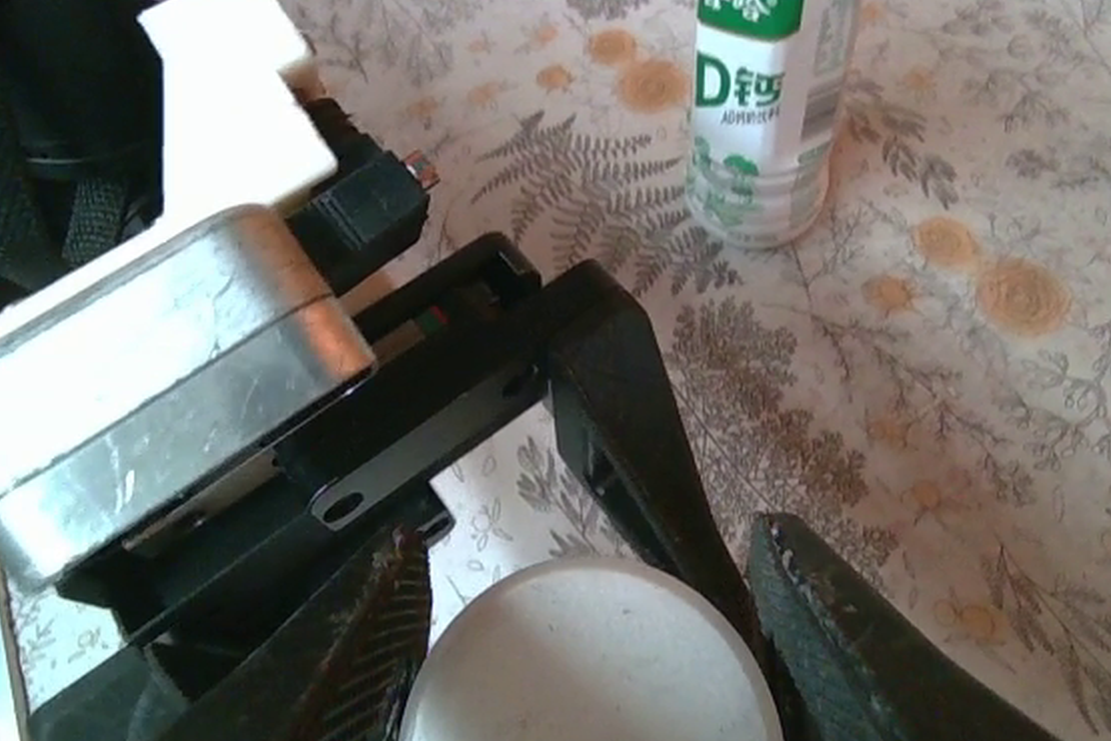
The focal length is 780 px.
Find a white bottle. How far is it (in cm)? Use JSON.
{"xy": [767, 73], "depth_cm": 27.6}
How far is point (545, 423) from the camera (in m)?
0.341
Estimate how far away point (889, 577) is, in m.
0.290
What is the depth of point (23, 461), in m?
0.074
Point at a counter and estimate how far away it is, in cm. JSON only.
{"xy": [1007, 413], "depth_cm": 31.5}
